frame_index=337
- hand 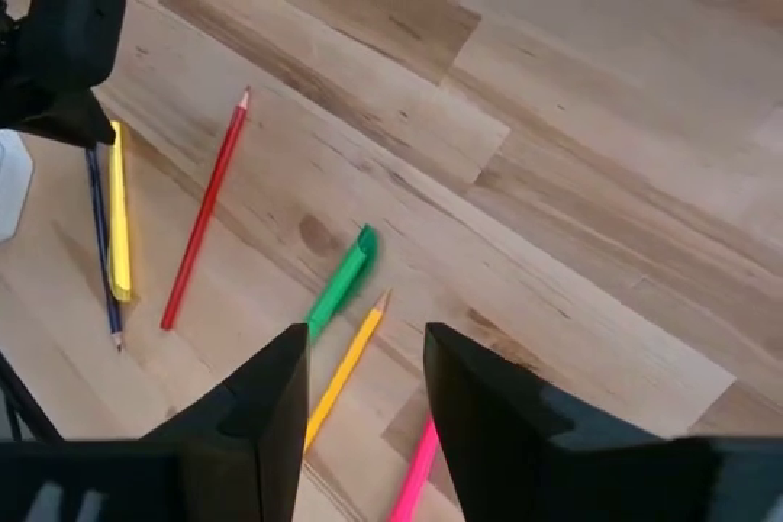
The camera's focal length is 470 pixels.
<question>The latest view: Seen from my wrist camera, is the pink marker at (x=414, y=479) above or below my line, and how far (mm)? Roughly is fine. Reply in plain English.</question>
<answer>The TCP, moving up or down in the tool frame to center on the pink marker at (x=414, y=479), needs to go 139mm down.</answer>
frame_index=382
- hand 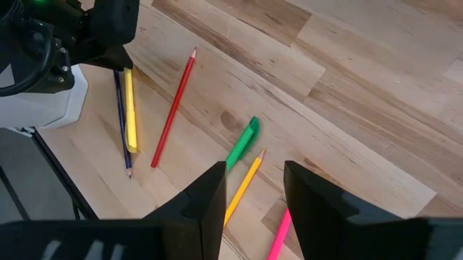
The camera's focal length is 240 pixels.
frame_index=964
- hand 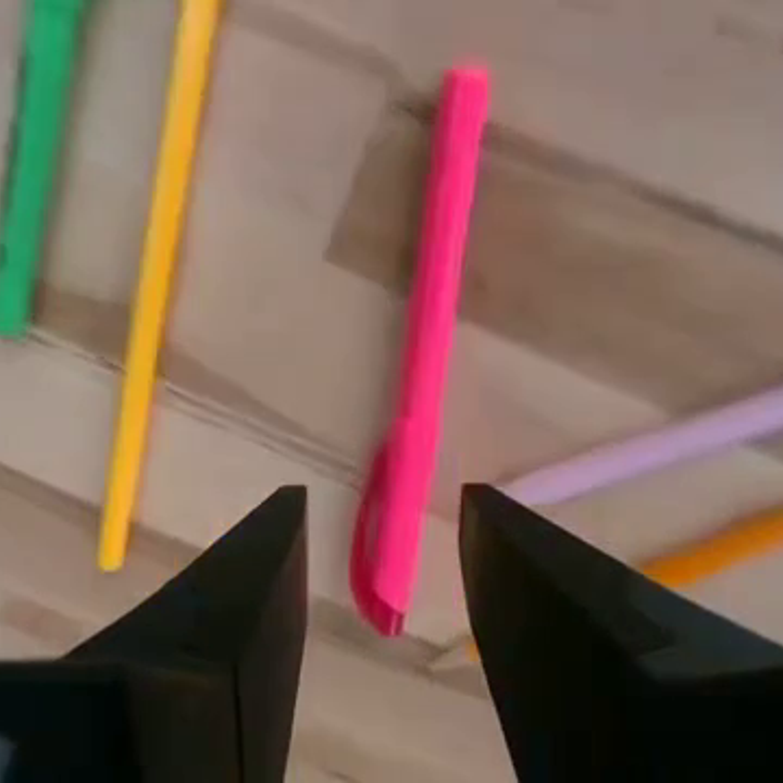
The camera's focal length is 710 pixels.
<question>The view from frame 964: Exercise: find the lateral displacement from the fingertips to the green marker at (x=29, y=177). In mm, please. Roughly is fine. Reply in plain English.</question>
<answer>Compared with the fingertips, the green marker at (x=29, y=177) sits off to the side by 75mm to the left.</answer>
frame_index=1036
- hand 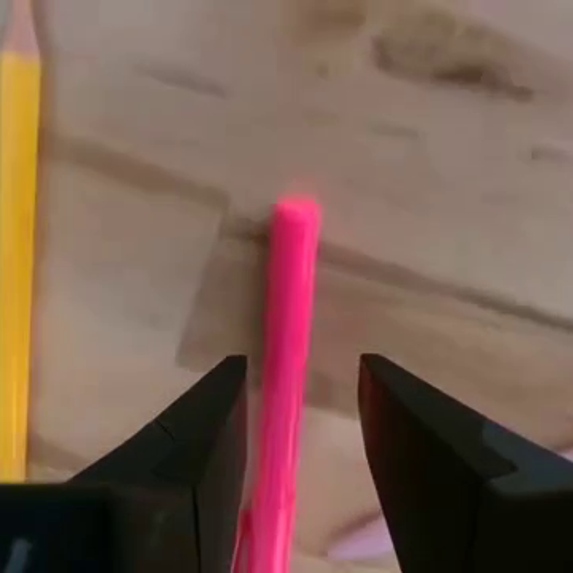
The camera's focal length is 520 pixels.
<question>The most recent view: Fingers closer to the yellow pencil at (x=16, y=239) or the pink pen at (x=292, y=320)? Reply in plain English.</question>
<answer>The fingertips lie closer to one of the pink pen at (x=292, y=320) and the yellow pencil at (x=16, y=239): the pink pen.</answer>
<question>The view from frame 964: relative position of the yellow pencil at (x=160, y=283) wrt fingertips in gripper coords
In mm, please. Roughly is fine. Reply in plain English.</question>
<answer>Reaching the yellow pencil at (x=160, y=283) means the fingers travel 49mm to the left, 22mm up and 66mm forward.</answer>
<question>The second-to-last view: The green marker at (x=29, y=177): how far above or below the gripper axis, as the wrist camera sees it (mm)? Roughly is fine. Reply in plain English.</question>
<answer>In the wrist view, the vertical jog that puts the tool tip in line with the green marker at (x=29, y=177) is 46mm up.</answer>
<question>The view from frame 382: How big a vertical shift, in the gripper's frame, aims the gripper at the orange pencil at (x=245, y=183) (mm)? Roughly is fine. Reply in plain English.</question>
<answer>The TCP, moving up or down in the tool frame to center on the orange pencil at (x=245, y=183), needs to go 95mm down.</answer>
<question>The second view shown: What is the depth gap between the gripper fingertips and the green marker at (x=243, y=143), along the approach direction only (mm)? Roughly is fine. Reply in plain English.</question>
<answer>The approach-axis offset between the TCP and the green marker at (x=243, y=143) is 150mm.</answer>
